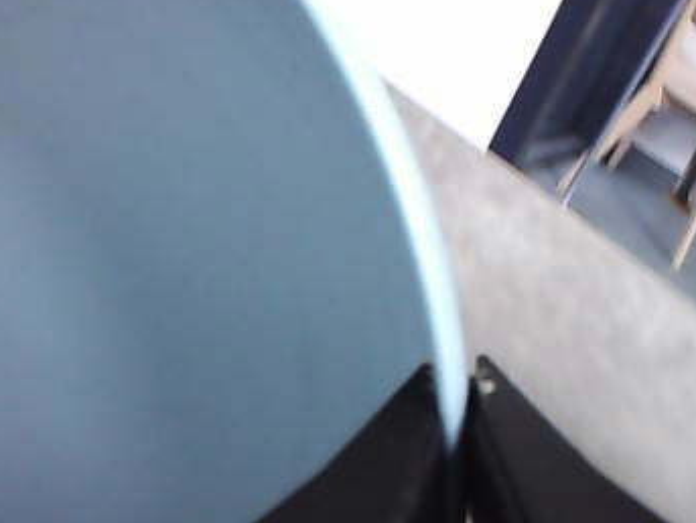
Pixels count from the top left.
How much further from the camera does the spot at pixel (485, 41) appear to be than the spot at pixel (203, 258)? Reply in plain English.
Something like 117.4 centimeters.
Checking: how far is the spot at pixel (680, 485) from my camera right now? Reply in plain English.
Looks like 56.0 centimeters.
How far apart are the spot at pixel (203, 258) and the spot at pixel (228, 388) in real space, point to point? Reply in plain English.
Close to 2.5 centimeters.
